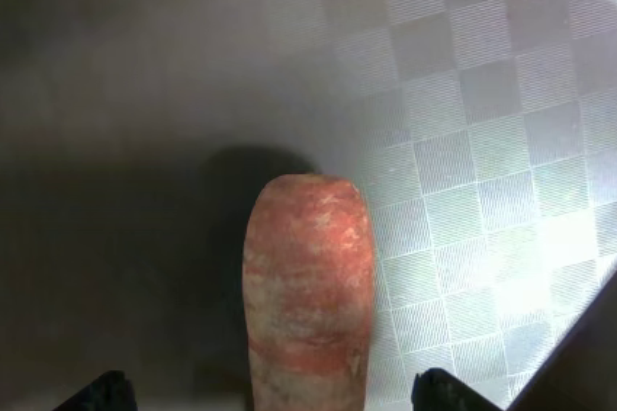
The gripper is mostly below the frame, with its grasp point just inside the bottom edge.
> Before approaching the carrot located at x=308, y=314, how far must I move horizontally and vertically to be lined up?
Right 0.8 cm and up 2.1 cm
